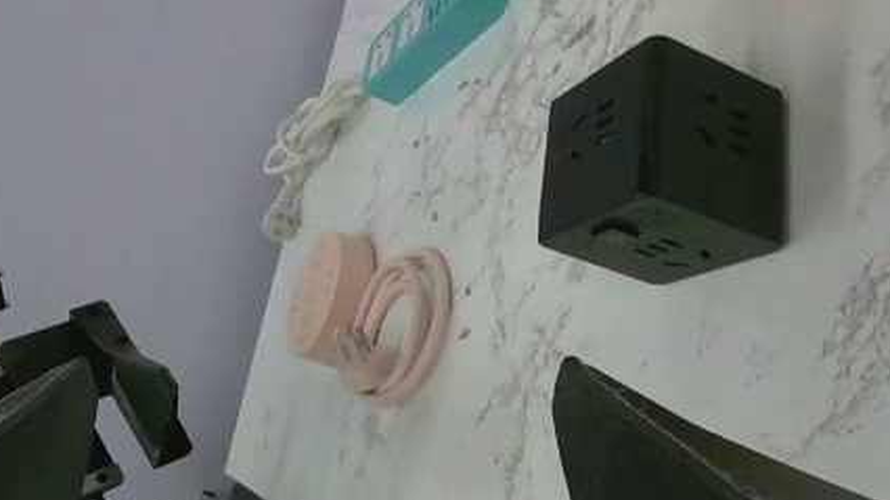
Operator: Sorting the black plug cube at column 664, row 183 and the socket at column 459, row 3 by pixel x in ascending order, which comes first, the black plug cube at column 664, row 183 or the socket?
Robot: the socket
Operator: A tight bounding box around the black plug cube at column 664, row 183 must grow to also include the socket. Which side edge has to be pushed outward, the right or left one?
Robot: left
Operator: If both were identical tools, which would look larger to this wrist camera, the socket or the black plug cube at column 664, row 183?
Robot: the black plug cube
